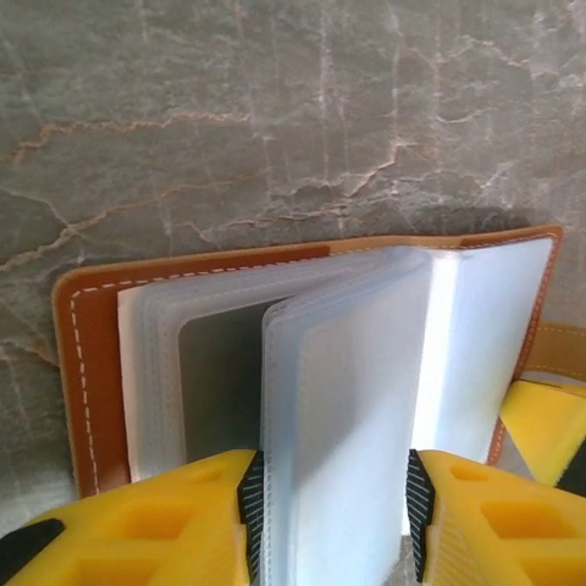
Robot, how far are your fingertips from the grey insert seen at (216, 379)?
1.2in
